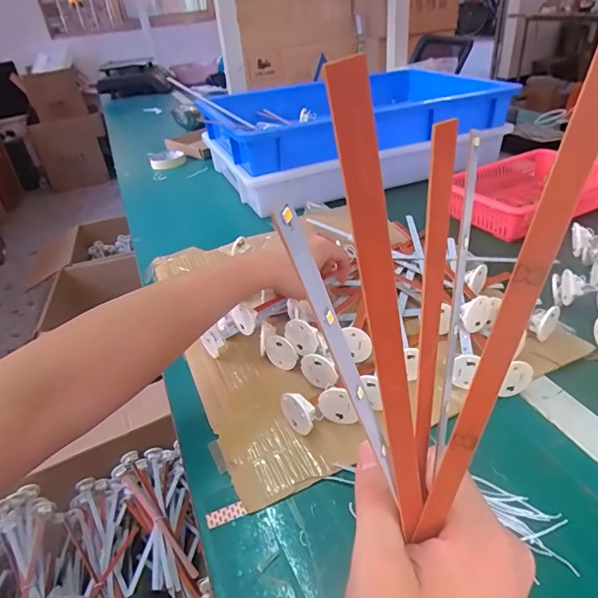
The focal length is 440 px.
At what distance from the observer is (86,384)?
1.098 ft

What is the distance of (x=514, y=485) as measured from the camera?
339mm

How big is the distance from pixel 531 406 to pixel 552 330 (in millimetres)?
105

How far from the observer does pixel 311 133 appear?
2.488 feet

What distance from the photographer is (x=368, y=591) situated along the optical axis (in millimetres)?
174

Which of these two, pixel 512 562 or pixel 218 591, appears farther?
pixel 218 591

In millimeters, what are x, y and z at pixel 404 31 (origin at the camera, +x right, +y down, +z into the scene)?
(254, -647, 1074)

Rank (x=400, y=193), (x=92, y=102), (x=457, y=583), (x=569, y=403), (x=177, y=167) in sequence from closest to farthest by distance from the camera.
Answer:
(x=457, y=583), (x=569, y=403), (x=400, y=193), (x=177, y=167), (x=92, y=102)

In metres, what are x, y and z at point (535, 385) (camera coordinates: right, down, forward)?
(0.220, 0.081, 0.414)

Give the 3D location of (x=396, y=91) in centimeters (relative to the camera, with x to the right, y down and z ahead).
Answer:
(23.5, -50.0, 107.0)

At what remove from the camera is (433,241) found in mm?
131

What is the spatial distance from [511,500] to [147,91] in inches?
76.18

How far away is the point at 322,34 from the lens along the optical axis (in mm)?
1282

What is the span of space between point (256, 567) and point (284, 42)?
126.8 cm

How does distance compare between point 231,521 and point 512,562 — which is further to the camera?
point 231,521

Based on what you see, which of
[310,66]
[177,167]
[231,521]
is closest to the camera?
[231,521]

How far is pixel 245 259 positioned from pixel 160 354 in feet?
0.377

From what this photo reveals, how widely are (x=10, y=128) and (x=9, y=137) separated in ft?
0.154

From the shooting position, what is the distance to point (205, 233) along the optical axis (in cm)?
130.7

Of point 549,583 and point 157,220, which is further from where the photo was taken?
point 157,220

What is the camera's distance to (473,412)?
0.158 metres

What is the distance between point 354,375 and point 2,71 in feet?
8.082

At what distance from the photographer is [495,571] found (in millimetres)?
171
